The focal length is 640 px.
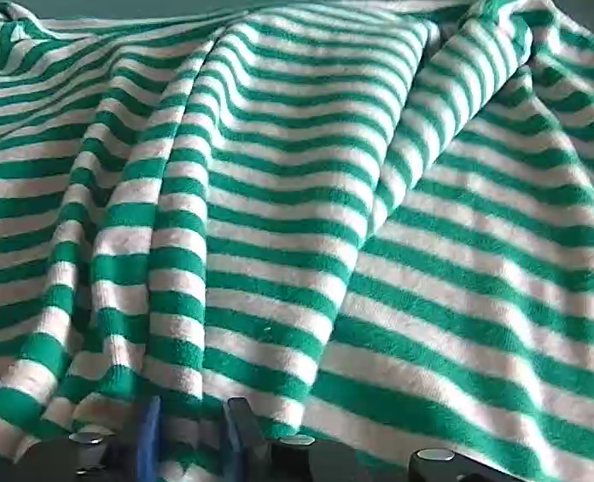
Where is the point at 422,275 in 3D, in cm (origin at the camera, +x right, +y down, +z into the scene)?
(4.1, 1.1, 20.6)

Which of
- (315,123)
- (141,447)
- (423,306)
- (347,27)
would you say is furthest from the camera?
(347,27)

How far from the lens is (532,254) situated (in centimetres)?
21.5

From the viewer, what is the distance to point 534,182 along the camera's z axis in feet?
0.801

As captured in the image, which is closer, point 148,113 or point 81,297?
point 81,297

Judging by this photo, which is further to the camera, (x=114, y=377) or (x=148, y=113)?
(x=148, y=113)

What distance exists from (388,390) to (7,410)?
105mm

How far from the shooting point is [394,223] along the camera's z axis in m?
0.224

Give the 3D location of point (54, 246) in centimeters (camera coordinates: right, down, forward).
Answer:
(-7.9, 0.1, 19.7)

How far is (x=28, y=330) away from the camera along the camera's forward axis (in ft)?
0.583

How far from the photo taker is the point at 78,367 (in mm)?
172

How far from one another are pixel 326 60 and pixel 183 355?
15.7 centimetres

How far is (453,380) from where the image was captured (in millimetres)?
175

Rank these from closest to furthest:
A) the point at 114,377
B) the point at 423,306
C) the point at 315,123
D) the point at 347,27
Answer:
the point at 114,377
the point at 423,306
the point at 315,123
the point at 347,27

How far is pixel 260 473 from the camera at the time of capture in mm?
101

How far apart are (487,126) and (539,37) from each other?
0.080 metres

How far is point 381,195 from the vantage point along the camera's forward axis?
0.225 metres

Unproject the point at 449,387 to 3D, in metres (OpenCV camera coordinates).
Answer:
(0.044, 0.041, 0.173)

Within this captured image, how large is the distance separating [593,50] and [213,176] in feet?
0.723

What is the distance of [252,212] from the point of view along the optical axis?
211 millimetres

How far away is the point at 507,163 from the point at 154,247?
0.486 feet

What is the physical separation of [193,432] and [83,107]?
176mm
